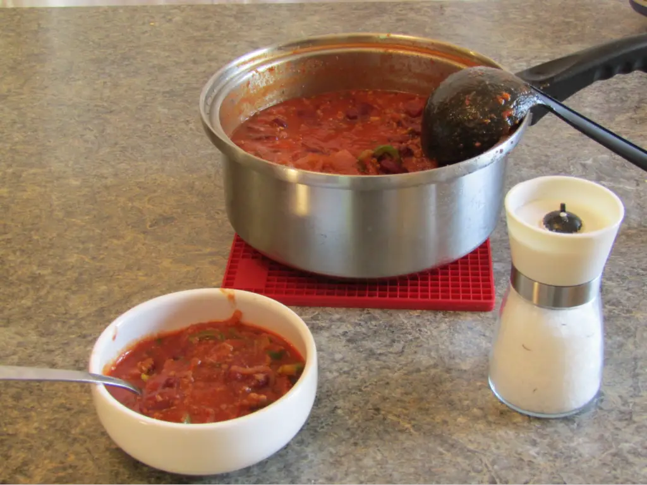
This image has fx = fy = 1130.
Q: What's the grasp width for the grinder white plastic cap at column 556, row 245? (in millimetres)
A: Close to 65 mm.
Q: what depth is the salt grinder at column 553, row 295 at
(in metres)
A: It's about 0.643 m away.
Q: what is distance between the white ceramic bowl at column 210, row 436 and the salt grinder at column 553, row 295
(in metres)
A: It's about 0.208 m.
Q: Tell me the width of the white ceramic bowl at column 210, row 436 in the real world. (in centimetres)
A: It measures about 12.3 cm.
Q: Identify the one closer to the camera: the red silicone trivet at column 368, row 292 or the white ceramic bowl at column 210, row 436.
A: Looks like the white ceramic bowl.
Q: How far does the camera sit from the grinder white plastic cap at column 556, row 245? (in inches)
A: The camera is 24.3 in from the grinder white plastic cap at column 556, row 245.
